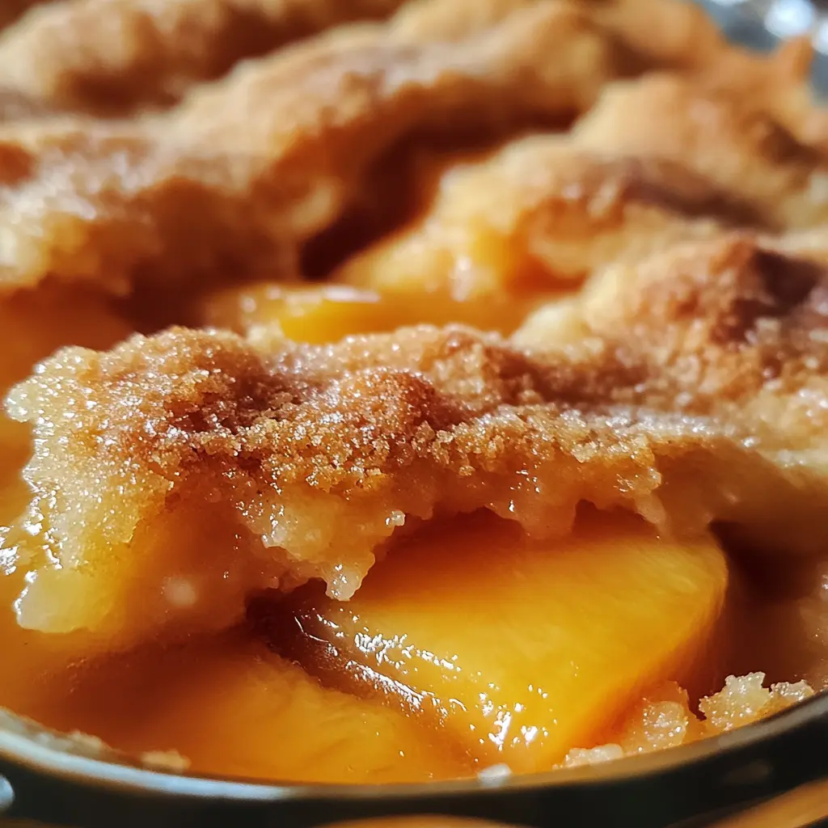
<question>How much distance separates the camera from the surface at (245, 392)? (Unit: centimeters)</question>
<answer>16.8 centimeters</answer>
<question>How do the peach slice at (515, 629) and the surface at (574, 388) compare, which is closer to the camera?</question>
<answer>The peach slice at (515, 629)</answer>
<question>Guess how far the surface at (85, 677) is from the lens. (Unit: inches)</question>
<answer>6.1 inches</answer>
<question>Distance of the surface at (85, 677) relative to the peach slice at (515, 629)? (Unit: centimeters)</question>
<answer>4.3 centimeters</answer>
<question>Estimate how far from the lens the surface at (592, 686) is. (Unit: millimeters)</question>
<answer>152 millimeters</answer>
